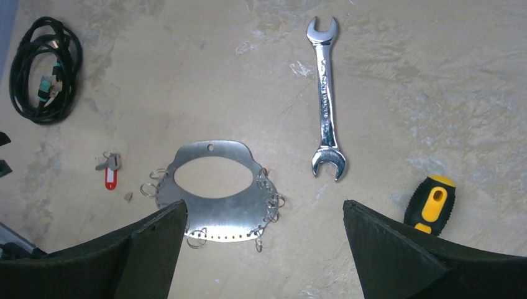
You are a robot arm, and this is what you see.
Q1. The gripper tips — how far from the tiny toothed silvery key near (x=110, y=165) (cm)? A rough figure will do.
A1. 33 cm

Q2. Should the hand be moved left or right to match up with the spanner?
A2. right

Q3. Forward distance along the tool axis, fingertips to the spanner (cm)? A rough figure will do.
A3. 10 cm

